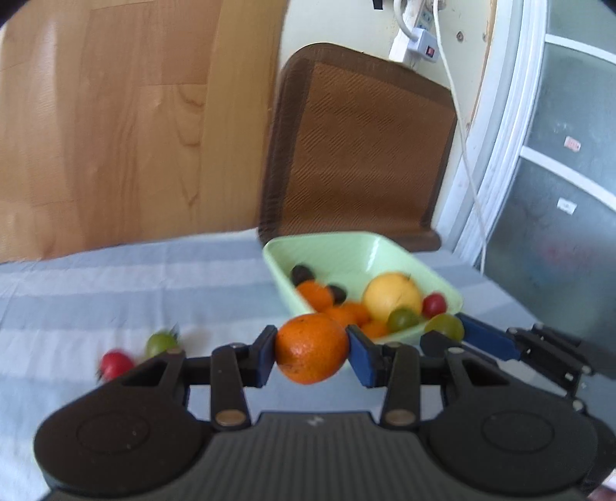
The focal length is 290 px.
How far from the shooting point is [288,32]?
0.292 metres

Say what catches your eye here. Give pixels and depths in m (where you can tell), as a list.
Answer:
- tablecloth (116, 293): 0.263 m
- white cable (462, 135)
- red tomato (114, 364): 0.165 m
- green tomato (162, 343)
- green fruit (445, 326): 0.173 m
- orange mandarin (311, 349): 0.131 m

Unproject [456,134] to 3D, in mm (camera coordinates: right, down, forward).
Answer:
(300, -278, 514)

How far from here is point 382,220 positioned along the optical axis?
21.01 inches

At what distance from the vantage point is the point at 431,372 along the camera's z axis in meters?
0.086

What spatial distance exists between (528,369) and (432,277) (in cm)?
17.9

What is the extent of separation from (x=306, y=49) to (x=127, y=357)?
39.2 cm

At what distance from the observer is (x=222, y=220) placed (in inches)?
16.29

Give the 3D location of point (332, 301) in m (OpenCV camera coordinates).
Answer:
(0.017, 0.036, 0.281)

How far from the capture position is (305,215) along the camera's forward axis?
1.493 feet

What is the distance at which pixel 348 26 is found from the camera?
1.025 ft

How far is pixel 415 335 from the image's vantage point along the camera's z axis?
22.1 centimetres

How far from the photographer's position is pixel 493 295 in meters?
0.405

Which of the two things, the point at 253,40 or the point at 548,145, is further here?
the point at 548,145

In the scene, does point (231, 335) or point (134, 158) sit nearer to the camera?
point (231, 335)

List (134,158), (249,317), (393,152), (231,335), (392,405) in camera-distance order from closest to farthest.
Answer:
(392,405) → (231,335) → (249,317) → (134,158) → (393,152)

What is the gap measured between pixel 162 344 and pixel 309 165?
1.040 feet

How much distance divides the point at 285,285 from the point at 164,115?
26.9cm
